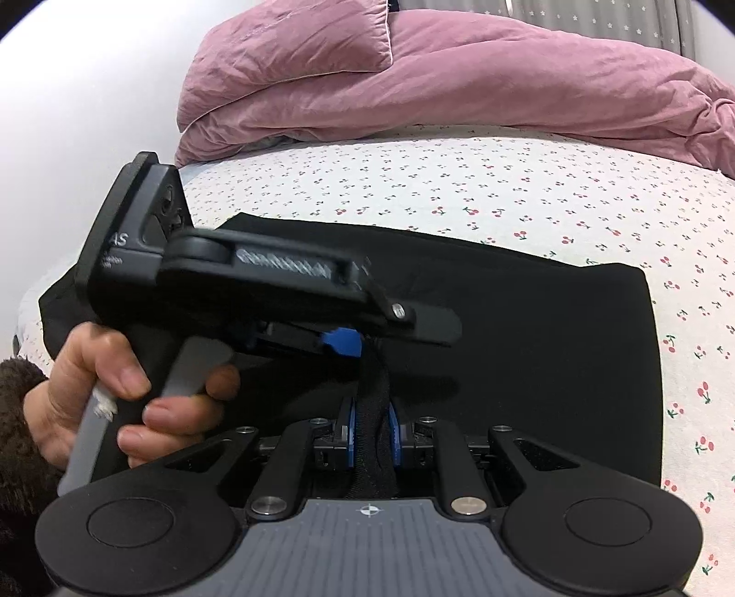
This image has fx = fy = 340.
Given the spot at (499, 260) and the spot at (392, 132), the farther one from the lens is the spot at (392, 132).
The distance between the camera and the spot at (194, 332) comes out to 14 cm.
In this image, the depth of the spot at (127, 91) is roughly 97 cm.
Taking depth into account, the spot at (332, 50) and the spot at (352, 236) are 50 cm apart.
